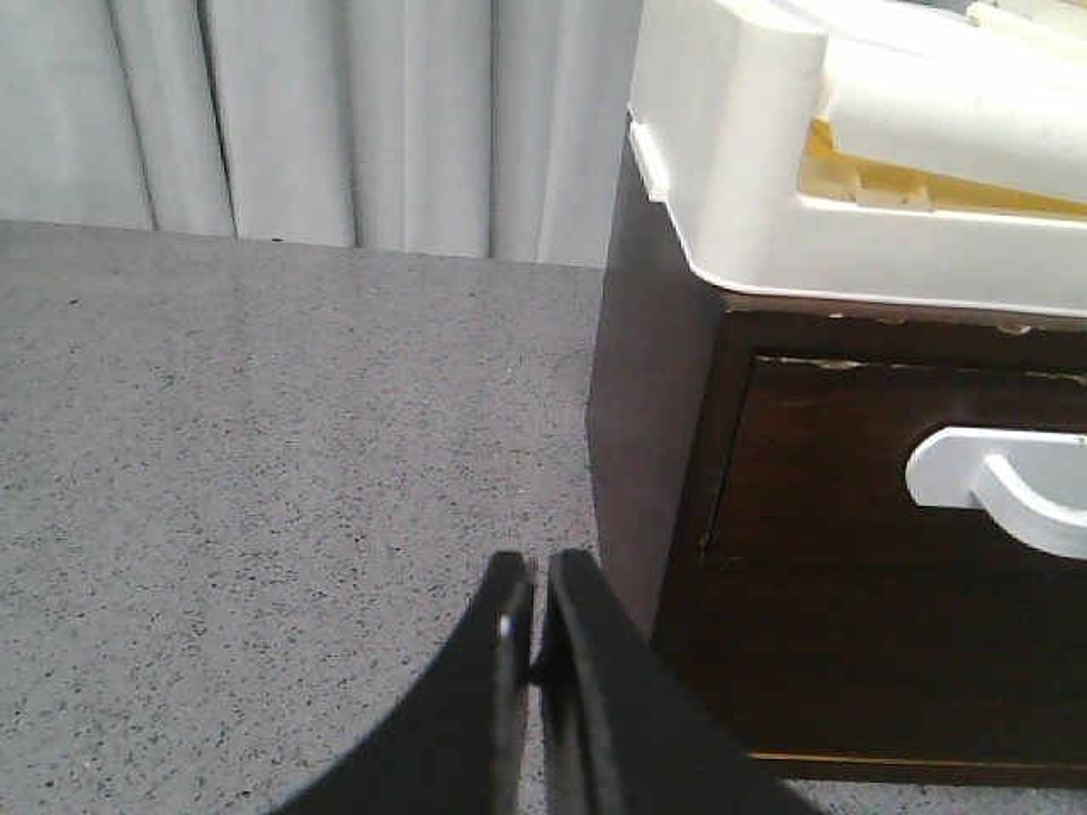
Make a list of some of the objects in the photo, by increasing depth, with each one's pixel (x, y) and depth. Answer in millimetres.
1. white plastic tray: [726, 95], 236 mm
2. yellow object: [829, 174], 240 mm
3. dark brown wooden cabinet: [758, 518], 275 mm
4. white curtain: [466, 128], 693 mm

